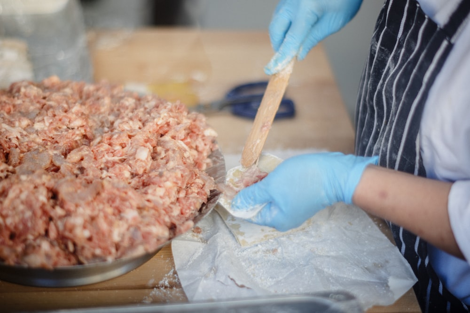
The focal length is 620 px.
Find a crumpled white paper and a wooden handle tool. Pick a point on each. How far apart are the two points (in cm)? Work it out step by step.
Crumpled white paper: pixel (293, 261), depth ≈ 77.2 cm
Wooden handle tool: pixel (265, 115), depth ≈ 80.8 cm
Gap in the image plane ≈ 18.6 cm
Depth gap = 80.8 - 77.2 = 3.6 cm
Distance = sqrt(gap in the image plane^2 + depth gap^2) = sqrt(18.6^2 + 3.6^2) = 18.9 cm
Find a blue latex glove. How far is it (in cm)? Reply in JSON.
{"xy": [303, 187], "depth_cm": 72.8}
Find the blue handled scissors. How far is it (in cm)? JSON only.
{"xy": [248, 101], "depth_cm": 103.1}
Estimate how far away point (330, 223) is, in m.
0.826
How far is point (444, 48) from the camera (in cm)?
71.9
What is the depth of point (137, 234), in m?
0.673
